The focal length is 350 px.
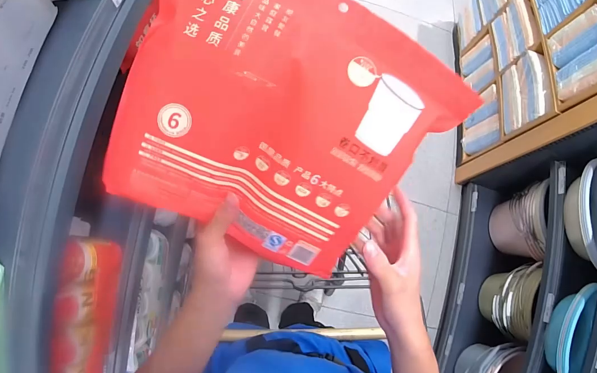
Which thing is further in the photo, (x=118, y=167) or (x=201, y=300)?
(x=201, y=300)

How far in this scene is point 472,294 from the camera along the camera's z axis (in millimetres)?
1582

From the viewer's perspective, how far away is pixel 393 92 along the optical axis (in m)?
0.31

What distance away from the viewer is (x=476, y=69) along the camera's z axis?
1.73 m

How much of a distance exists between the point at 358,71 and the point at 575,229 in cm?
121.7

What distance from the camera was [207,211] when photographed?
0.35 metres

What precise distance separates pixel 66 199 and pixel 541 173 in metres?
1.60

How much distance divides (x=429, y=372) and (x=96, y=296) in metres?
0.52

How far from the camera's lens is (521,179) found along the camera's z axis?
1.39m

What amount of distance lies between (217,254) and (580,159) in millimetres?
1321

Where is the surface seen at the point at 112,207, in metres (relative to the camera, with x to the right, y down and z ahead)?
(-0.355, 0.031, 0.599)

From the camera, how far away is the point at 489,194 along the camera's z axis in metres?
1.66

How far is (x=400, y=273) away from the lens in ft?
1.18

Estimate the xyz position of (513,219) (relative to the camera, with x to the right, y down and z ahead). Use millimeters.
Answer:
(1019, 109, 1409)

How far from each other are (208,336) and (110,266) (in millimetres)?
286

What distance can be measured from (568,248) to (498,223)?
0.50 meters

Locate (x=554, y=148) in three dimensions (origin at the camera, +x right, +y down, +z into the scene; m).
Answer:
(1.026, -0.203, 1.109)

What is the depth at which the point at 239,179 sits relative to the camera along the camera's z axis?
33.3cm

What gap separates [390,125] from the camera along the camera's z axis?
0.32 meters
